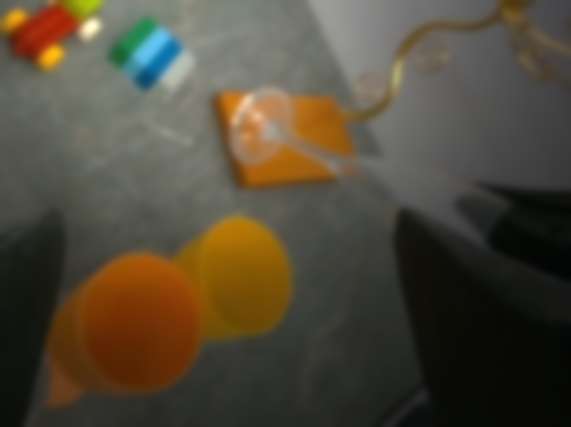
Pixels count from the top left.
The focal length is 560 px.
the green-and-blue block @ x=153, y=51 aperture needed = 6.4 cm.
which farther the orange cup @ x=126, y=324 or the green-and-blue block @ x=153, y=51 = The green-and-blue block.
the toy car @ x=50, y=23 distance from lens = 55.6 cm.
